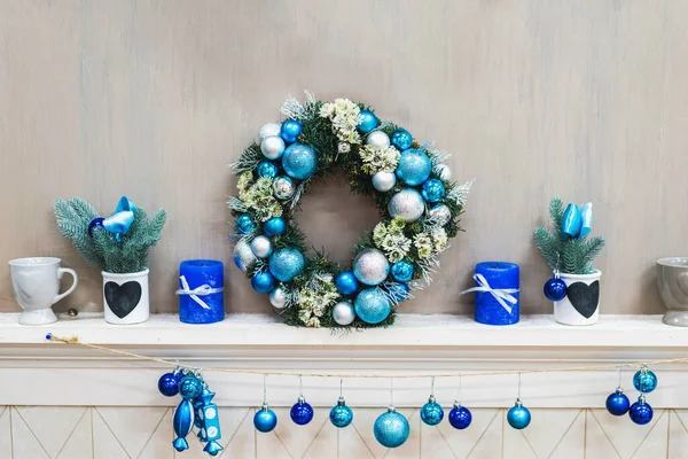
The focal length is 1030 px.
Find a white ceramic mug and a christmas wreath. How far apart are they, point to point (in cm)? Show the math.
White ceramic mug: at (38, 287), depth ≈ 163.2 cm
Christmas wreath: at (368, 173), depth ≈ 160.7 cm
Difference in the image plane ≈ 55.4 cm
Depth difference = 163.2 − 160.7 = 2.5 cm
Distance = √(difference in the image plane² + depth difference²) = √(55.4² + 2.5²) = 55.5 cm
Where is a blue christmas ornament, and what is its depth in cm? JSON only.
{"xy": [182, 425], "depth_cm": 160.8}
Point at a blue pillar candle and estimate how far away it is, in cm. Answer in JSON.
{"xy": [497, 282], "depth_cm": 162.9}
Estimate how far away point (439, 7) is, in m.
1.640
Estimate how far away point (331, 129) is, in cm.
160.7
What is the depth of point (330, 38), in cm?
165.0
